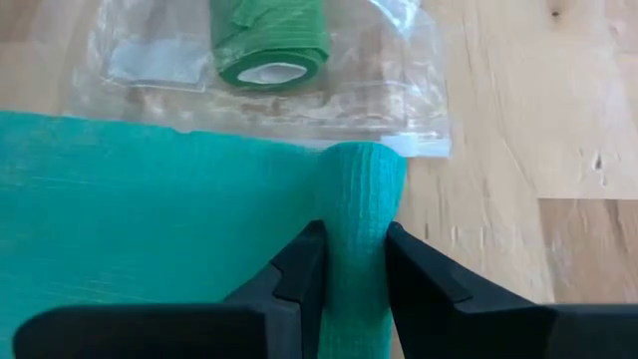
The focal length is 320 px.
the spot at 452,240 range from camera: 0.116 metres.
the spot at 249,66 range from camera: 0.130 metres.
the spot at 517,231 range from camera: 0.116 metres.
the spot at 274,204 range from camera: 0.120 metres.
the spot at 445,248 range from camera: 0.115 metres.
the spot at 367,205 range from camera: 0.093 metres.
